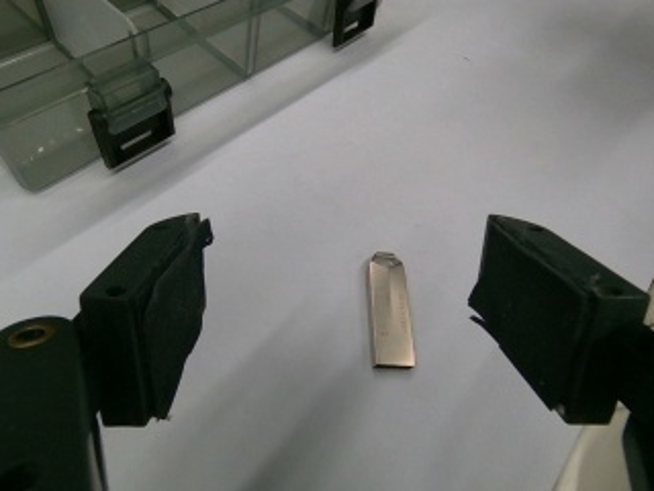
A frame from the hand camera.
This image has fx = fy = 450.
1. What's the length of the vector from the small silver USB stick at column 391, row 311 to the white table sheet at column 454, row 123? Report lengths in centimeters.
10.2cm
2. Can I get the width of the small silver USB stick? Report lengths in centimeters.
1.4cm
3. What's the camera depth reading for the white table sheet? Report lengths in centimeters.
19.9cm
